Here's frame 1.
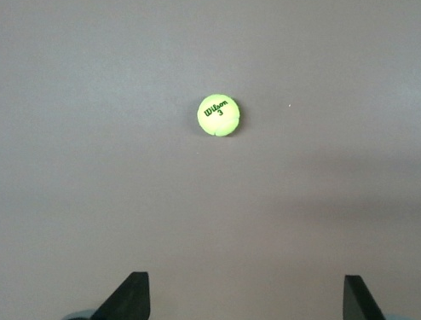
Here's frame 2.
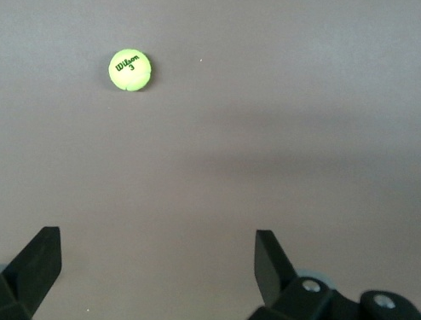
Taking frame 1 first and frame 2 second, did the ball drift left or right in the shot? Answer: Left.
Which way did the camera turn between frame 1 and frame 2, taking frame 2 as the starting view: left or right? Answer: Left.
